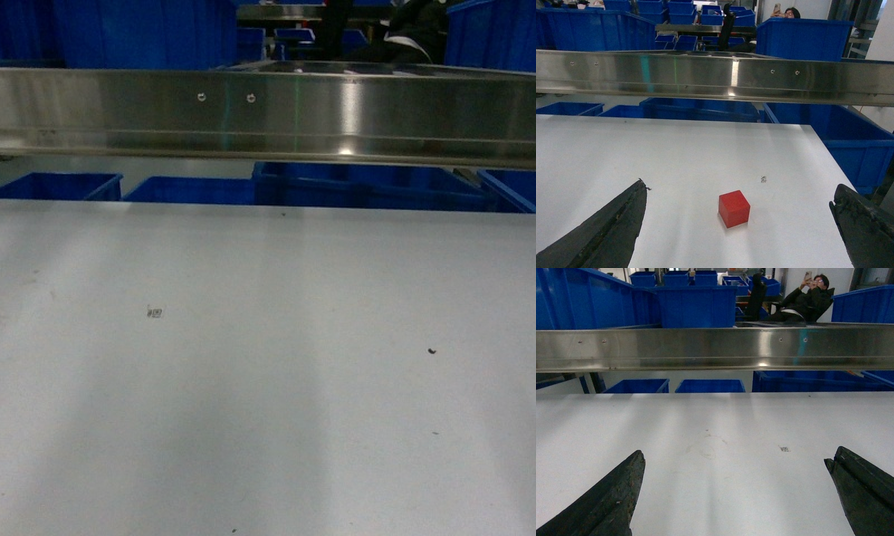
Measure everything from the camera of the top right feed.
Check whether the magnetic block at (734, 208) sits less than 10 centimetres away from the jaw tips. Write 1 for yes and 0 for no.
Answer: 0
